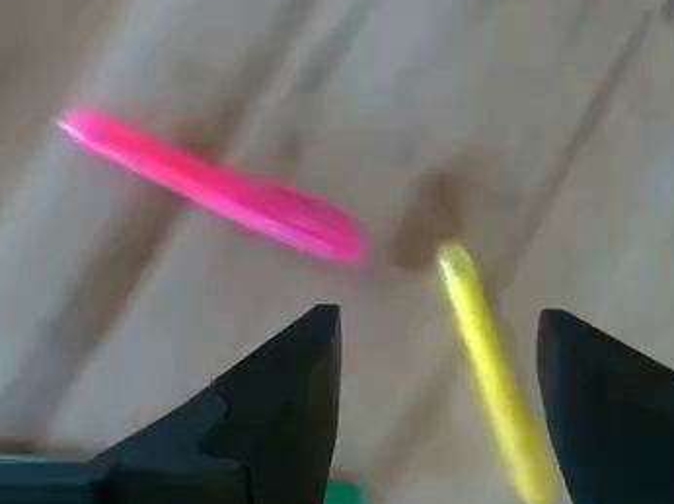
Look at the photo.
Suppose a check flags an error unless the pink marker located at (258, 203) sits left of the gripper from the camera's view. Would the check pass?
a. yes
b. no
a
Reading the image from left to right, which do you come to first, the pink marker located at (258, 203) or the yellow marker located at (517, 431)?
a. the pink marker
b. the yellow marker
a
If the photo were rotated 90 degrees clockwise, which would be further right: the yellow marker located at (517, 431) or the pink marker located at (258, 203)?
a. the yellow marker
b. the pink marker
b
